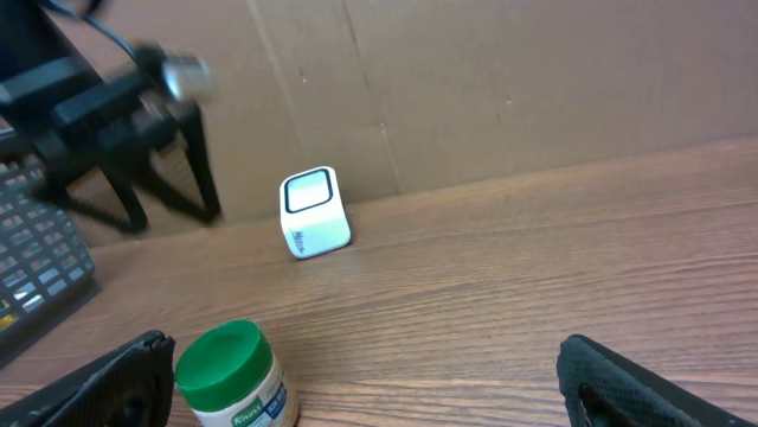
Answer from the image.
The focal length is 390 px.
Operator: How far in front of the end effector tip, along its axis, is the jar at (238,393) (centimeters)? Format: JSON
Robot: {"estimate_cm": 11.1}
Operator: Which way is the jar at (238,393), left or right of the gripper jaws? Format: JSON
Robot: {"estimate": "left"}
